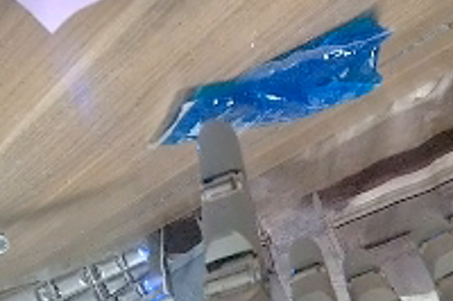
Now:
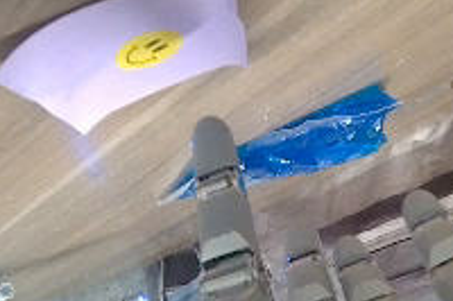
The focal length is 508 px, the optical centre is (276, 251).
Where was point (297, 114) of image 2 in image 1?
[286, 44]
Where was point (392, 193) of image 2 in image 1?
[393, 152]
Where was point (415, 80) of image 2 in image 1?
[410, 14]
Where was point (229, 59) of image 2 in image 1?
out of view
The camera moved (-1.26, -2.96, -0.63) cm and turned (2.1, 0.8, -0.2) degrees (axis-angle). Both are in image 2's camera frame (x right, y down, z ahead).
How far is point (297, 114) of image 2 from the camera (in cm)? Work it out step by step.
Same point in image 1: (286, 44)
Lens distortion: small, but non-square pixels can throw off triangulation
Depth ≈ 36.7 cm
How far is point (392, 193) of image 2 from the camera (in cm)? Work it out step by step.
Same point in image 1: (393, 152)
Lens distortion: small, but non-square pixels can throw off triangulation
Depth ≈ 81.5 cm
